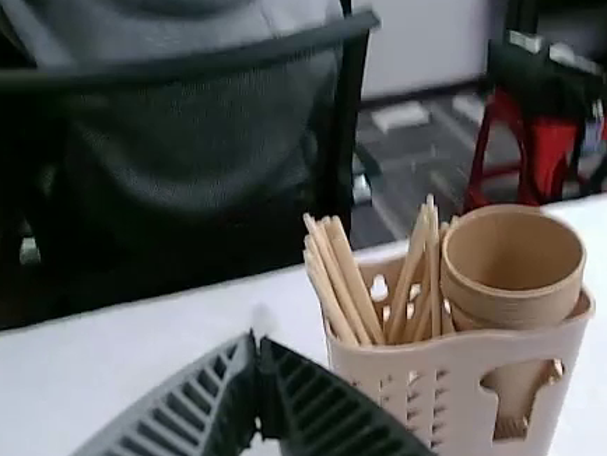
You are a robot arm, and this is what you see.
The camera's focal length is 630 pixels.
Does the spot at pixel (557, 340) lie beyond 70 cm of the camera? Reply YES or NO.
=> NO.
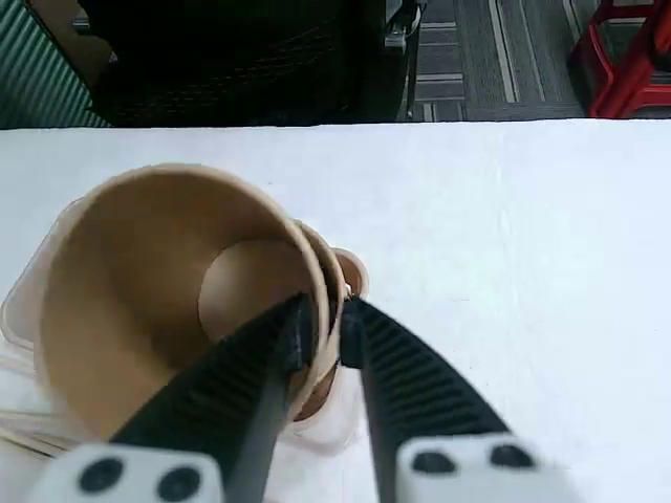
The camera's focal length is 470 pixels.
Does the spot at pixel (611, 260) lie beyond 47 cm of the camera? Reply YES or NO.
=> NO.
